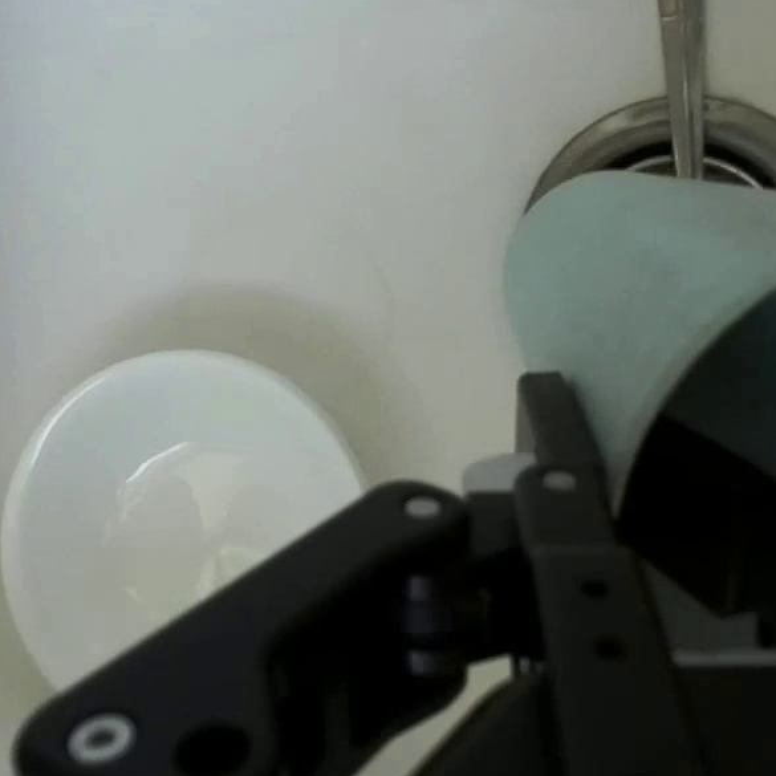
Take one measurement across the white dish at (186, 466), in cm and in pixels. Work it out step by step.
Actual size ≈ 12.9 cm
Edge pixels: (4, 581), (298, 390)
Size in the image = √((298 - 4)² + (581 - 390)²) = 351 px
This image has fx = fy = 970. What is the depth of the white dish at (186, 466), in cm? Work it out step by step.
Depth = focal length · actual size / size in the image = 970 · 12.9 / 351 = 35.6 cm
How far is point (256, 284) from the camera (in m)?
0.371
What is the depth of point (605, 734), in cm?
7.6
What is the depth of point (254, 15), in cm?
36.4
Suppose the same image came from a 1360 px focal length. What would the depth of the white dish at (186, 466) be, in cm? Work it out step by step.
Depth = focal length · actual size / size in the image = 1360 · 12.9 / 351 = 50.0 cm
